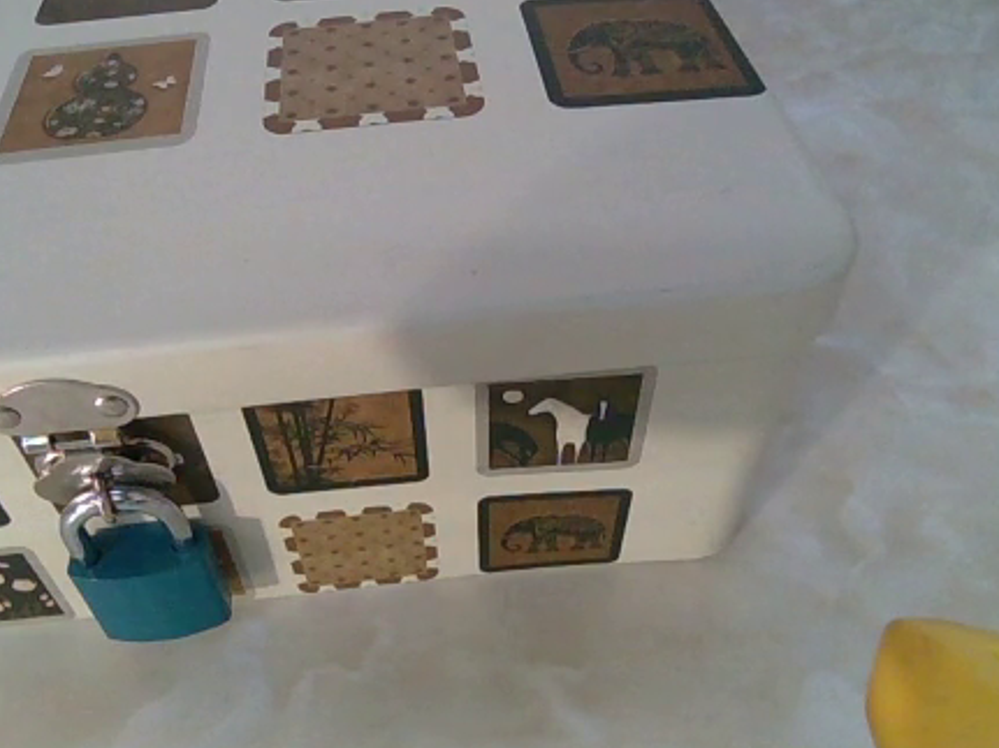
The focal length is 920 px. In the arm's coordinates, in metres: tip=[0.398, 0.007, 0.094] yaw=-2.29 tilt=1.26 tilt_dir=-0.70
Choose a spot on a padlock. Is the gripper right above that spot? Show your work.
Padlock: at (151, 582)
Where the gripper would land: below the picture
Error right in the picture ≈ -0.051 m
Error up in the picture ≈ 0.043 m
Picture right, in the arm's axes = (cos(yaw), sin(yaw)) = (cos(-2.29), sin(-2.29)) = (-0.659, -0.752)
Picture up, in the arm's axes = (-sin(yaw), cos(yaw)) = (0.752, -0.659)
Move = error right × picture right + error up × picture up = -0.051 × (-0.659, -0.752) + 0.043 × (0.752, -0.659) = (0.066, 0.010) m
Target = tip + move = (0.398, 0.007) + (0.066, 0.010) = (0.464, 0.017) m
Distance to move = √(0.066² + 0.010²) = 0.067 m
Lined up (within 0.02 m)? 0.067 ≥ 0.02, so no
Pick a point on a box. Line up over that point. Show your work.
Box: at (388, 170)
Where the gripper would land: below the picture
Error right in the picture ≈ -0.005 m
Error up in the picture ≈ 0.085 m
Picture right, in the arm's axes = (cos(yaw), sin(yaw)) = (cos(-2.29), sin(-2.29)) = (-0.659, -0.752)
Picture up, in the arm's axes = (-sin(yaw), cos(yaw)) = (0.752, -0.659)
Move = error right × picture right + error up × picture up = -0.005 × (-0.659, -0.752) + 0.085 × (0.752, -0.659) = (0.067, -0.052) m
Target = tip + move = (0.398, 0.007) + (0.067, -0.052) = (0.465, -0.045) m
Distance to move = √(0.067² + (-0.052)²) = 0.085 m
Lined up to begin with (within 0.02 m)? 0.085 ≥ 0.02, so no
